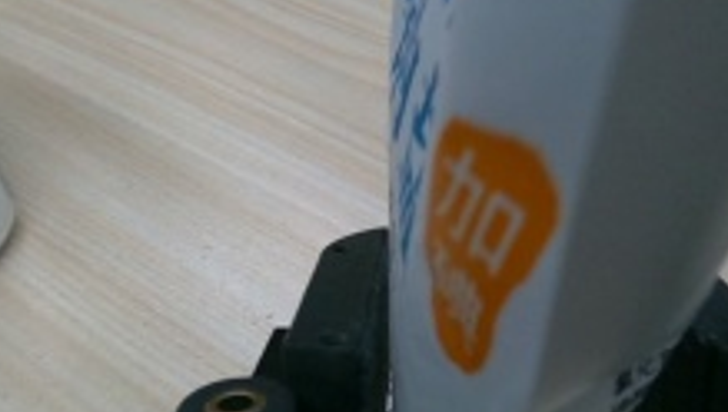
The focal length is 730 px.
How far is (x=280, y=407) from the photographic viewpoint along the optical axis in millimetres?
68

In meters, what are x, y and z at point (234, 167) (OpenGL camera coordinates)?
(-0.036, 0.011, -0.209)

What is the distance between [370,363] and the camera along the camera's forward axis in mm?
73

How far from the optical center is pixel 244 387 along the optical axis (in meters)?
0.072

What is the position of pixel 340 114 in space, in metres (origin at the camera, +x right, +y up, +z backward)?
(-0.006, 0.028, -0.225)

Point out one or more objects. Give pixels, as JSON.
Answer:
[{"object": "pouch", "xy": [566, 177]}]

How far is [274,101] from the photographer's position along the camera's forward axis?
0.751ft

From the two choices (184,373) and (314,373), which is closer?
(314,373)

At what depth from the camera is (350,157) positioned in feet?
0.695

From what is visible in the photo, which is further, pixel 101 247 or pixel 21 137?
pixel 21 137

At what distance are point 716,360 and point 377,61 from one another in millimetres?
184

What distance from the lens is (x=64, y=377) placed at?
0.165 meters

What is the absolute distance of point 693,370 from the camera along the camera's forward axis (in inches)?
2.96

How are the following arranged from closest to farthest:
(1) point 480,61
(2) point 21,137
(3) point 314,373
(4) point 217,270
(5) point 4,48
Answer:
1. (1) point 480,61
2. (3) point 314,373
3. (4) point 217,270
4. (2) point 21,137
5. (5) point 4,48

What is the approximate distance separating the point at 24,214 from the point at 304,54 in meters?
0.098

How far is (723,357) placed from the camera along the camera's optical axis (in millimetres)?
71

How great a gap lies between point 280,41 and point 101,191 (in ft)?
0.269

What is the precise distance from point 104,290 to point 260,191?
0.157ft
